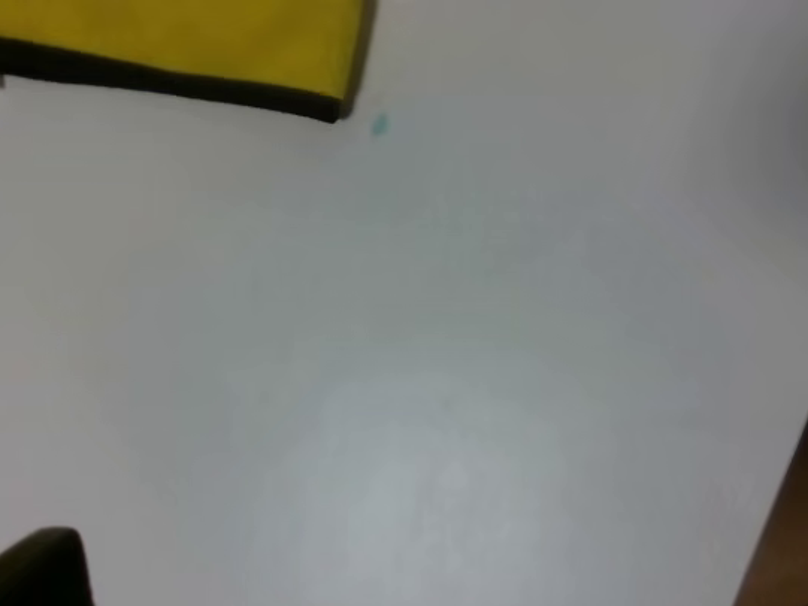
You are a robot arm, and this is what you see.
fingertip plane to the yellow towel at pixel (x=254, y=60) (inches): 11.8
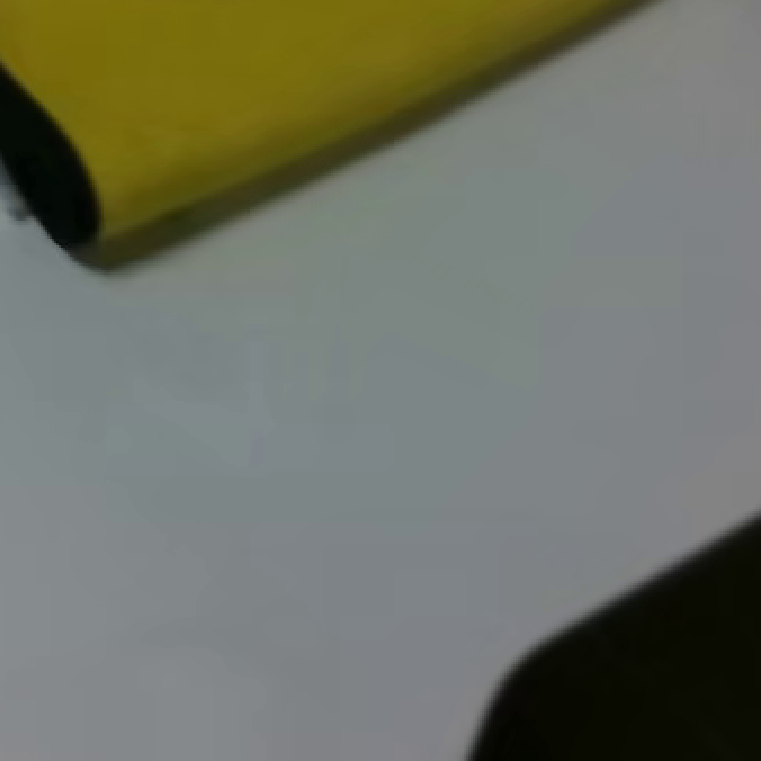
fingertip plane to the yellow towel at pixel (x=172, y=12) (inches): 11.0
